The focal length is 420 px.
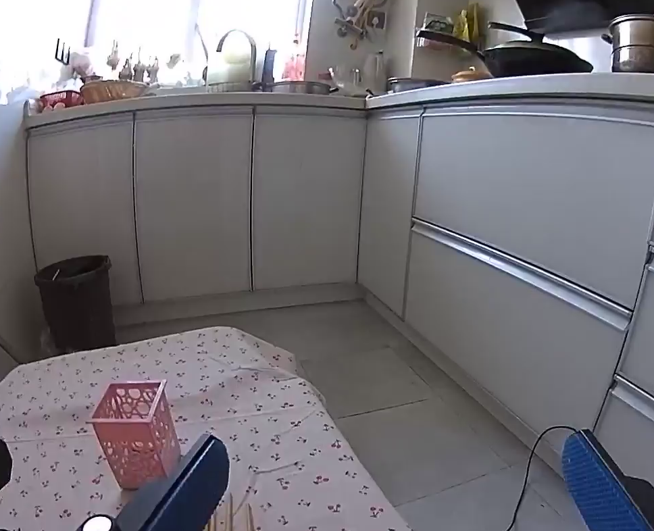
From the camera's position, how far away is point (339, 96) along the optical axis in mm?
1339

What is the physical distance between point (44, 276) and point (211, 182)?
625 millimetres

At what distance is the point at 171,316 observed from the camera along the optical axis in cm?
139.9

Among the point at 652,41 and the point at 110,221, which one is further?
the point at 110,221

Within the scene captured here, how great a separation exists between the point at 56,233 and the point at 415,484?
1322 millimetres

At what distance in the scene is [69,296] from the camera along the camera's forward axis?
103.0cm

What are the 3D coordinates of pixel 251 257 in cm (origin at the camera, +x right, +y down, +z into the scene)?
(-26.4, -3.3, 144.8)

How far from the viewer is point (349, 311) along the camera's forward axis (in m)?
1.34

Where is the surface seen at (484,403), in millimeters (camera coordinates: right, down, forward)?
(348, 307, 847)

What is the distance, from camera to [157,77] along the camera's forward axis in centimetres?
151.5

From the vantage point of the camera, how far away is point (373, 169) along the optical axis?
56.24 inches

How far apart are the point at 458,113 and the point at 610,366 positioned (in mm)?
662

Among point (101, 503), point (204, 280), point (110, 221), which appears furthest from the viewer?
point (204, 280)

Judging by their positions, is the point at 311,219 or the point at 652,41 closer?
the point at 652,41

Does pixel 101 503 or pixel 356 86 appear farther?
pixel 356 86

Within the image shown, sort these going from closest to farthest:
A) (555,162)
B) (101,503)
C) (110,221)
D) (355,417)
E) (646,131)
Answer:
(101,503) → (646,131) → (555,162) → (355,417) → (110,221)

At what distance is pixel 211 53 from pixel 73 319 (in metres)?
1.24

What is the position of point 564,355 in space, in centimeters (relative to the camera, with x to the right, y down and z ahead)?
(43.6, 15.8, 66.6)

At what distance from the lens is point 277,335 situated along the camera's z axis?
122.3cm

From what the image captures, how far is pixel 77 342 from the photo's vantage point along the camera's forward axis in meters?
1.07

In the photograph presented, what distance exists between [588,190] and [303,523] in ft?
2.06

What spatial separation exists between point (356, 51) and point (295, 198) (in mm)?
828

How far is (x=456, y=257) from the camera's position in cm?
101.3
